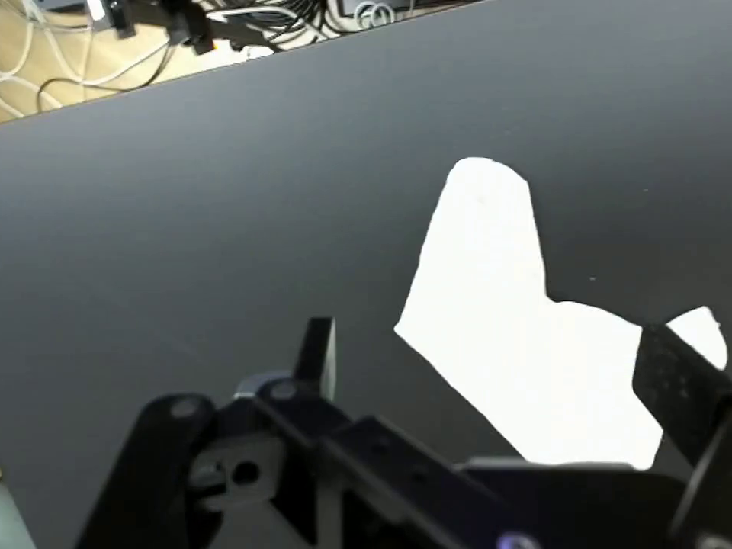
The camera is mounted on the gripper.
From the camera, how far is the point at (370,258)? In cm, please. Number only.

46.4

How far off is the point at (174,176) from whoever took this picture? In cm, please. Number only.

48.7

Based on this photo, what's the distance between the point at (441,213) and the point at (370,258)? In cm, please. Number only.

7.2

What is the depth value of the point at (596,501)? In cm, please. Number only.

8.7

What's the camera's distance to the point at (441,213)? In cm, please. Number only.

43.2

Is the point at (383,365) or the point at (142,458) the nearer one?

point at (142,458)

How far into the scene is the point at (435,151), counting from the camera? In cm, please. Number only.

42.1

